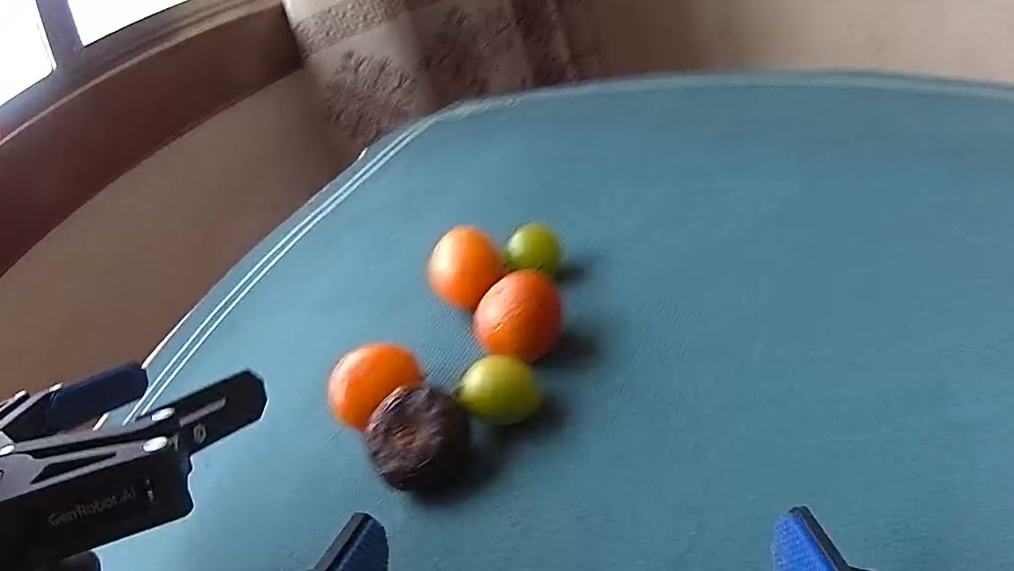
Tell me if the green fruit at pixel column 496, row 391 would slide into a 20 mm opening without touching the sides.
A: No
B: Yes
A: No
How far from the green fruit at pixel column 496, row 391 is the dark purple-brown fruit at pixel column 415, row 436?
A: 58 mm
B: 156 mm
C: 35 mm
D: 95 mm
C: 35 mm
